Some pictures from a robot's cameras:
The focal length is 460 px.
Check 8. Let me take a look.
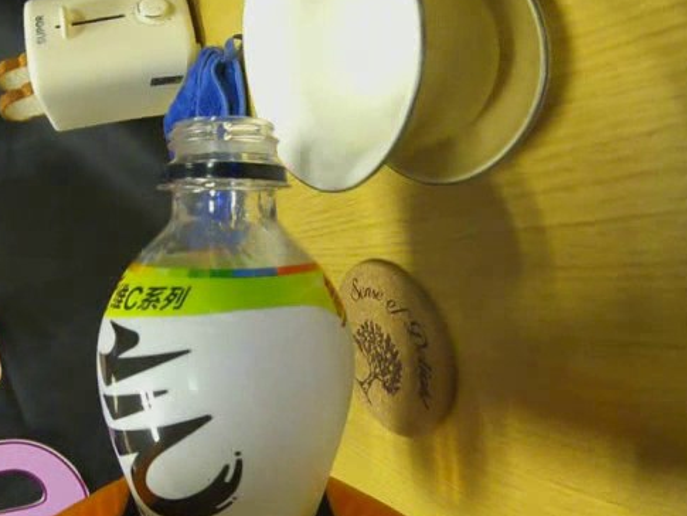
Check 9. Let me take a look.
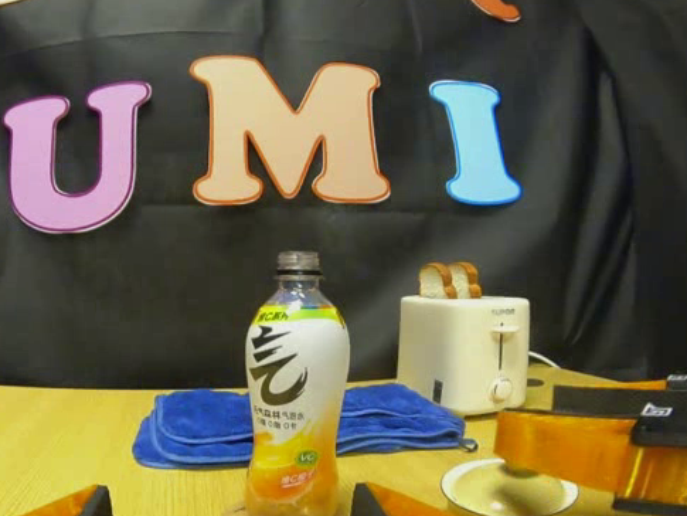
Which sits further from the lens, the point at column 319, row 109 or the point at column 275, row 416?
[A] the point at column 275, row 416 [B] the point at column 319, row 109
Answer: B
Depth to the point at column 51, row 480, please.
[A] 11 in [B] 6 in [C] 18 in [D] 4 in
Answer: A
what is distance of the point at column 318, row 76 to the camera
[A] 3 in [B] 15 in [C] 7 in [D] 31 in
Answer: D
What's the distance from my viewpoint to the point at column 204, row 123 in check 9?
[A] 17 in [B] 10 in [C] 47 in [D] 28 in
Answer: D
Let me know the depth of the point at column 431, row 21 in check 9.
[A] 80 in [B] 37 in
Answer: B
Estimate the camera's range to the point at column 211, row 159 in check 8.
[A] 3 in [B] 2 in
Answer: A
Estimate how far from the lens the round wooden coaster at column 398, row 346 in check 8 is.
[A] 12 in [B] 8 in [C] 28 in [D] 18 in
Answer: B
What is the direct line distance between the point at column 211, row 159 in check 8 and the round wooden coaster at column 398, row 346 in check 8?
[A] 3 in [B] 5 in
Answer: B
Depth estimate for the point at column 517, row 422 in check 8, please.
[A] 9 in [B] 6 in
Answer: B
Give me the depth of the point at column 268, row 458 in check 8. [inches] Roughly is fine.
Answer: 3 in
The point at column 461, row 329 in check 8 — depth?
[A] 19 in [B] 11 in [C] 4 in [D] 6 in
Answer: D
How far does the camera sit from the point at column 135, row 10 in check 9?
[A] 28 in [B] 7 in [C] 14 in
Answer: A
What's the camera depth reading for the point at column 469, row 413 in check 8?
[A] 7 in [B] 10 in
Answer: A
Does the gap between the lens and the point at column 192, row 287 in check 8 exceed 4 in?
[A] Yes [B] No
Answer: B
